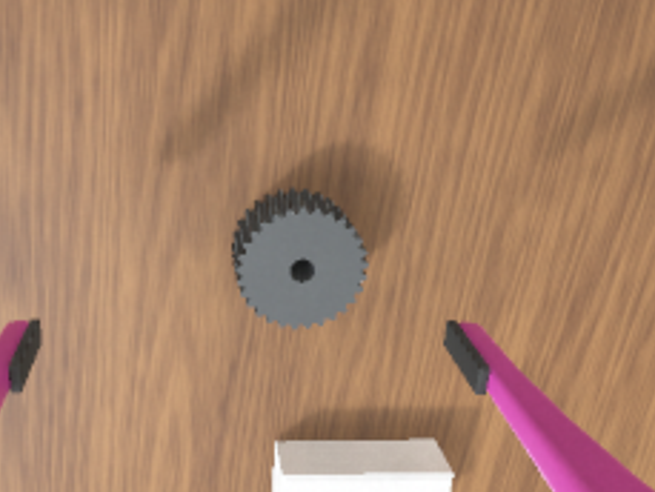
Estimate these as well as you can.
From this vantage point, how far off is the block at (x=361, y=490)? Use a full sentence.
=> The distance between the lens and the block at (x=361, y=490) is 194 mm.
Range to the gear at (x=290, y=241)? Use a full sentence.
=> Along the camera's viewing axis, the gear at (x=290, y=241) is 163 mm out.
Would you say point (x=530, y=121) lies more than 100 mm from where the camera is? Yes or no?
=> yes
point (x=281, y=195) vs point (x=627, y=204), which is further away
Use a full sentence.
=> Of point (x=281, y=195) and point (x=627, y=204), the one sitting further away is point (x=627, y=204).
